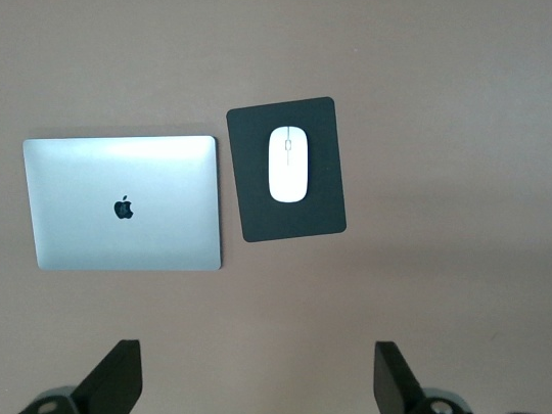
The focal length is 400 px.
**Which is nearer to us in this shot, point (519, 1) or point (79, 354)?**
point (519, 1)

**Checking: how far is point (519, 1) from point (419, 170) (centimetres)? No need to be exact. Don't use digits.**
twenty-seven centimetres

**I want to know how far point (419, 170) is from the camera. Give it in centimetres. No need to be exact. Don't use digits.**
sixty centimetres

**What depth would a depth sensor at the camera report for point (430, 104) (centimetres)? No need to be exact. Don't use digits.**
fifty-nine centimetres

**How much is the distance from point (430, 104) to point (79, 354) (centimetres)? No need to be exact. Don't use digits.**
seventy-one centimetres

